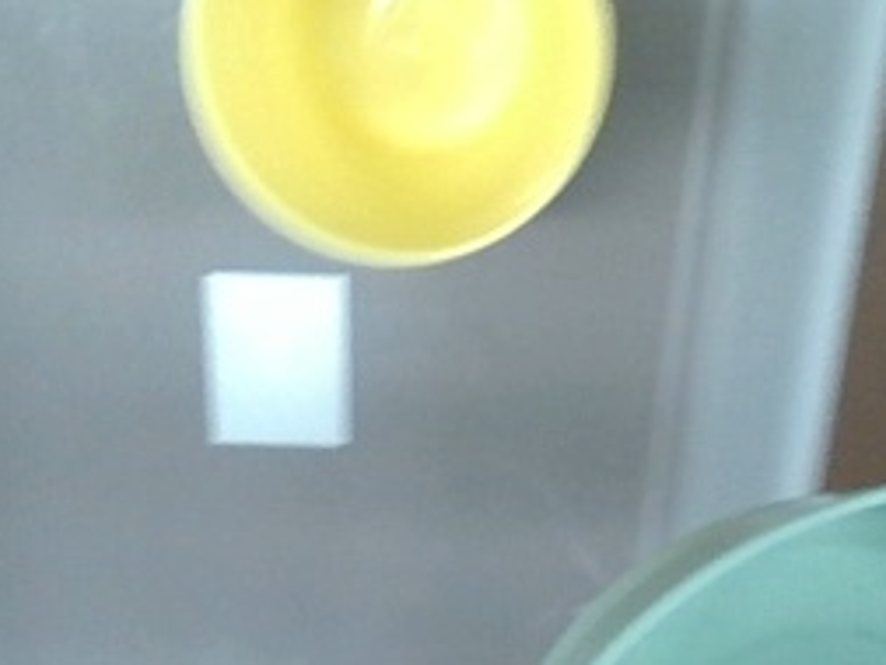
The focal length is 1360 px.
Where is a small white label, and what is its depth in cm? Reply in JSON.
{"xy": [278, 330], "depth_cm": 35.3}
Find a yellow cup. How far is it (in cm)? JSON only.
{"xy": [393, 12], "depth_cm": 32.2}
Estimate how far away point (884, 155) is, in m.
0.341
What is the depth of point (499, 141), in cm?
31.7
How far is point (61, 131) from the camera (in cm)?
33.3
